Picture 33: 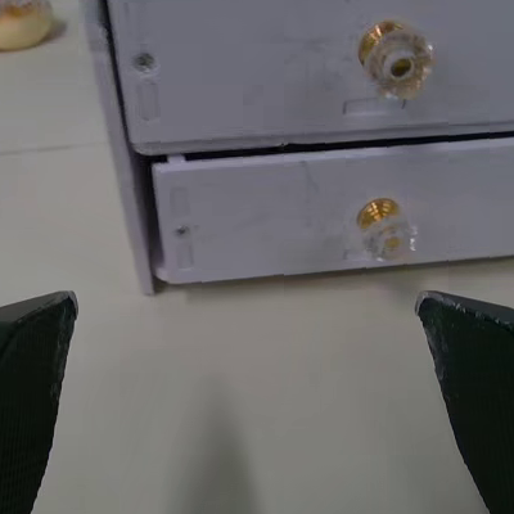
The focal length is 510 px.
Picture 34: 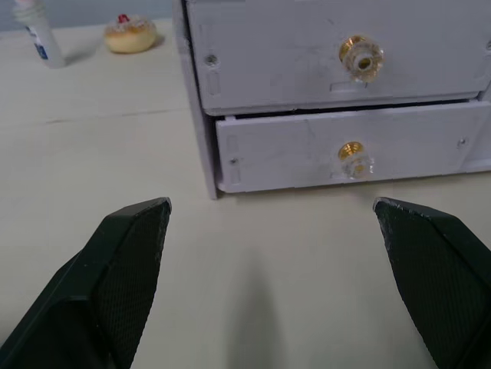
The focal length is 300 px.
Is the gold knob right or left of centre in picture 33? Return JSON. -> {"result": "right"}
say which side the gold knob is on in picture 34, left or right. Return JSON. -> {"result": "right"}
